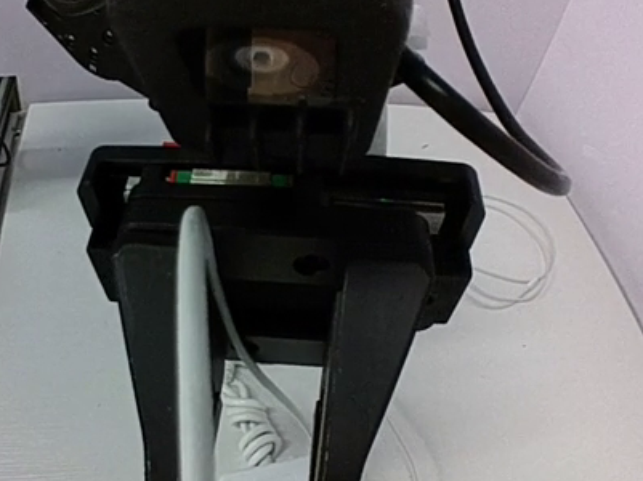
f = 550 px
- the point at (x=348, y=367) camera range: 11.1 centimetres
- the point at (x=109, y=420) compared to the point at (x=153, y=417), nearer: the point at (x=153, y=417)
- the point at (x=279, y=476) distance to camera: 37.0 centimetres
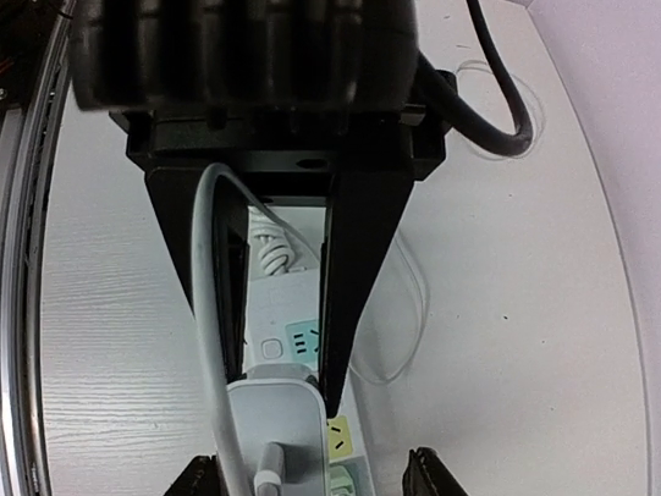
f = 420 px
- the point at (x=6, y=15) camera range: 30.6 centimetres
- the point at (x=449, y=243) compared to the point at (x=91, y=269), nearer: the point at (x=91, y=269)
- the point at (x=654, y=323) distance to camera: 46.1 centimetres
